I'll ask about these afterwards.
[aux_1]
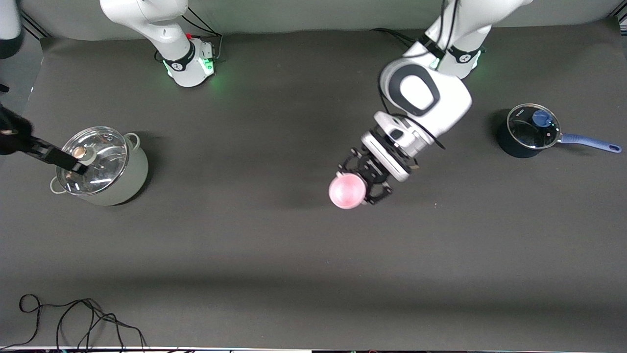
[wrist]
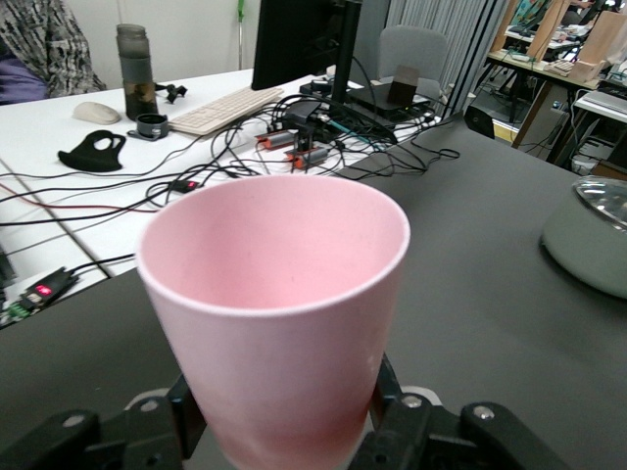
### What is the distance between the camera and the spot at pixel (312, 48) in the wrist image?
About 94.1 cm

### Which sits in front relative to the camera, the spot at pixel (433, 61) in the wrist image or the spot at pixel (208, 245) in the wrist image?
The spot at pixel (208, 245) in the wrist image

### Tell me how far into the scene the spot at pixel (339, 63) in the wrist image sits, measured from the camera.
About 99.2 cm

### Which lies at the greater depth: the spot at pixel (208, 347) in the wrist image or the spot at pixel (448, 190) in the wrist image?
The spot at pixel (448, 190) in the wrist image

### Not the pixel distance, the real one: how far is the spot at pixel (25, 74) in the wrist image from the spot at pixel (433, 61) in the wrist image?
About 193.3 cm

